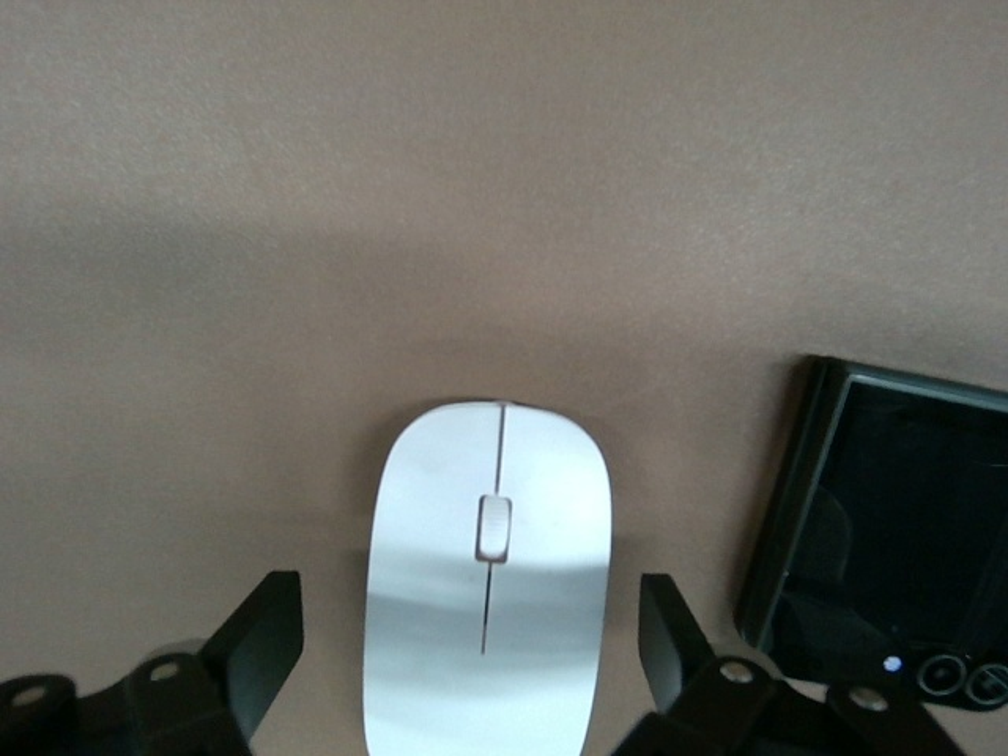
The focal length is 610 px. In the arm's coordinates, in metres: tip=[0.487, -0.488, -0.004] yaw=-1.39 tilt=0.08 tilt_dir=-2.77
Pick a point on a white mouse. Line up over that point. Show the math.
White mouse: pixel (489, 585)
Where the gripper would land: (470, 615)
Gap right in the picture ≈ 0.006 m
Gap up in the picture ≈ 0.021 m
Picture right, in the arm's axes = (cos(yaw), sin(yaw)) = (cos(-1.39), sin(-1.39)) = (0.180, -0.984)
Picture up, in the arm's axes = (-sin(yaw), cos(yaw)) = (0.984, 0.180)
Move = gap right · picture right + gap up · picture up = 0.006 · (0.180, -0.984) + 0.021 · (0.984, 0.180) = (0.022, -0.002) m
Goal = tip + move = (0.487, -0.488) + (0.022, -0.002) = (0.509, -0.490) m
Distance to move = √(0.022² + (-0.002)²) = 0.022 m
Lined up to begin with (within 0.02 m)? 0.022 ≥ 0.02, so no
